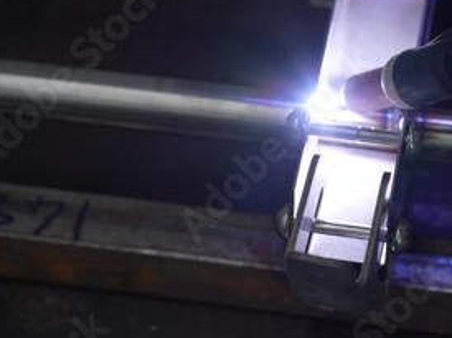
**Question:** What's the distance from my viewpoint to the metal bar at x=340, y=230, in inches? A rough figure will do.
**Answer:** 24 in

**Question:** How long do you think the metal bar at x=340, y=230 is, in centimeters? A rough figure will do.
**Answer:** 3 cm

